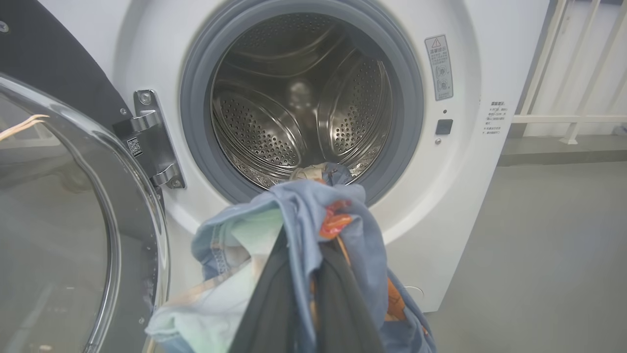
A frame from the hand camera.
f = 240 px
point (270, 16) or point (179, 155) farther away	Point (179, 155).
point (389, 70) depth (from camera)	31.9 centimeters.
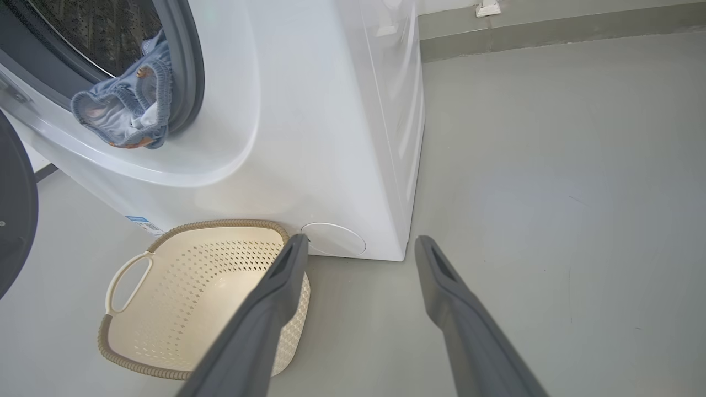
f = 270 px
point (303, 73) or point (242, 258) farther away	Point (242, 258).
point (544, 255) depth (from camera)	39.9 centimeters.
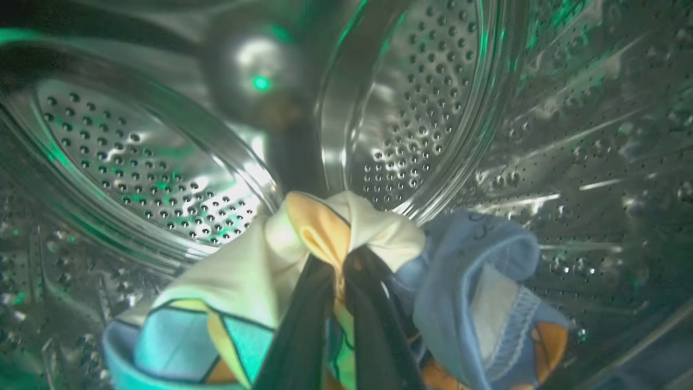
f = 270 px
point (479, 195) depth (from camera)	29.9 centimeters.
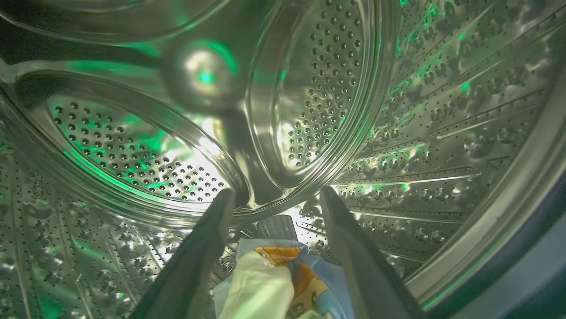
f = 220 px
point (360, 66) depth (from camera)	31.9 centimeters.
